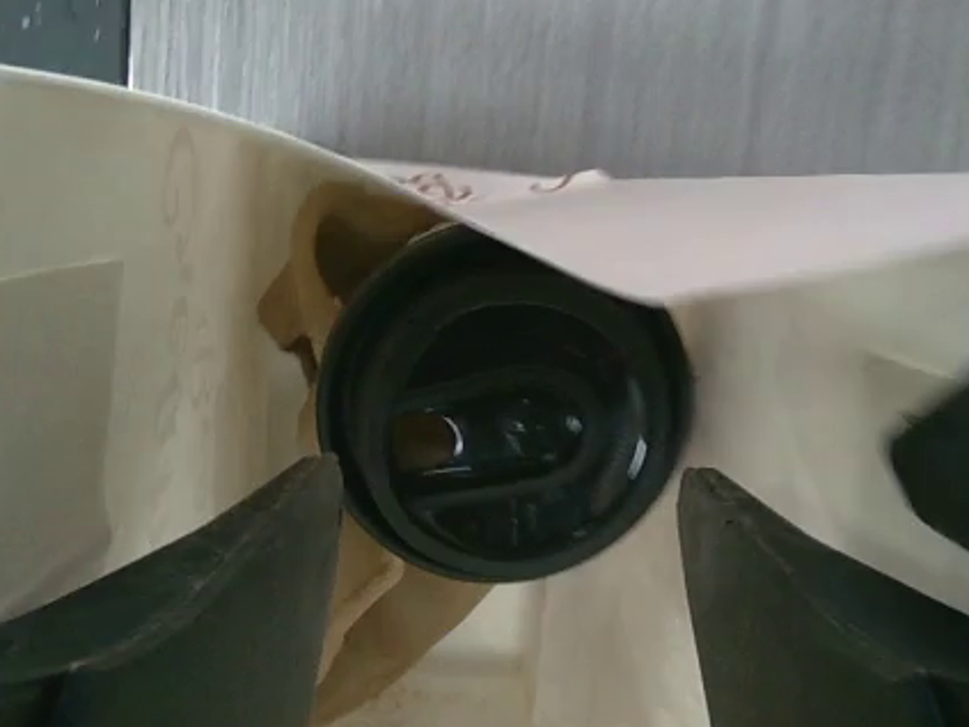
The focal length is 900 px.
From the fingertips, the distance to the black lid near [505, 407] comes to 2.0 in.
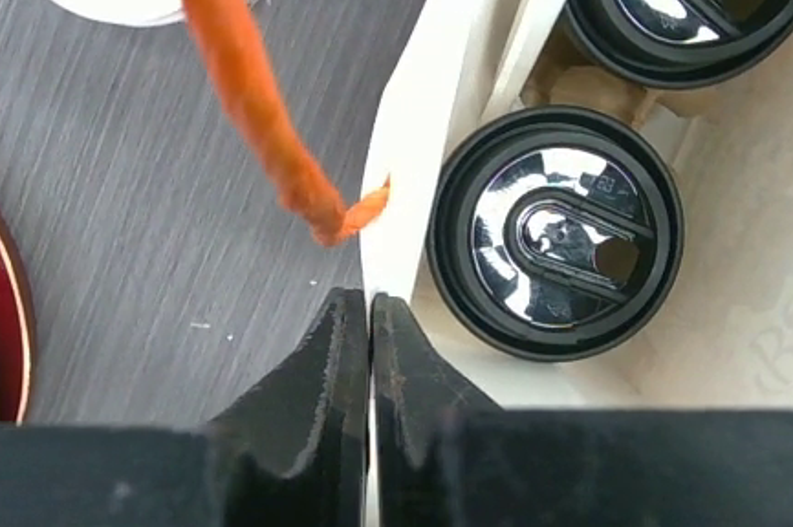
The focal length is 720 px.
From the fingertips, the distance to the black lid near [555, 238] comes to 4.3 in.
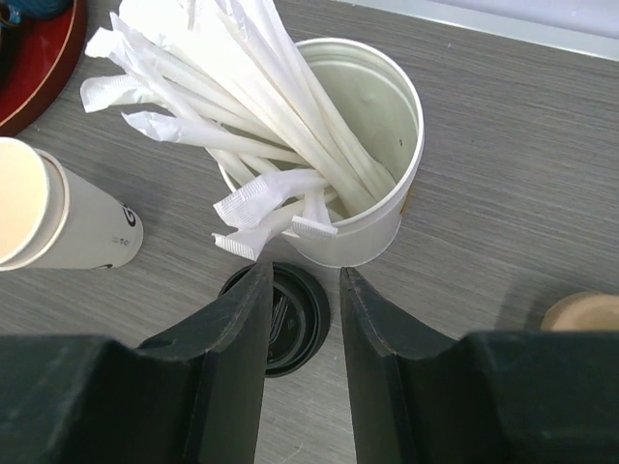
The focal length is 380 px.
From the fingertips, the distance to the cup near [61, 222] comes to 7.6 in.
